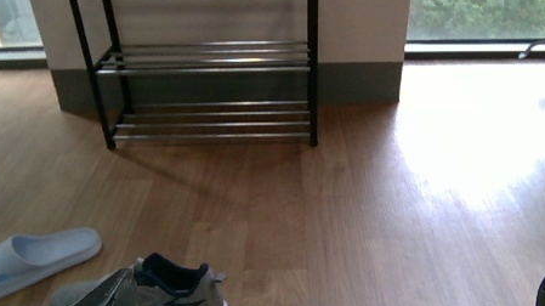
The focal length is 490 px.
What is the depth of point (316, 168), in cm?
111.1
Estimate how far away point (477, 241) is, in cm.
90.3
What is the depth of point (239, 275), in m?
0.832
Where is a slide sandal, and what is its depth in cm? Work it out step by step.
Pixel: (23, 260)
Edge pixels: (7, 239), (28, 286)
Size in pixels = √((28 - 7)² + (286 - 239)²) = 51 px
Physical size ≈ 9.1 cm
Distance from the camera = focal length · physical size / size in pixels = 490 · 9.1 / 51 = 87.4 cm
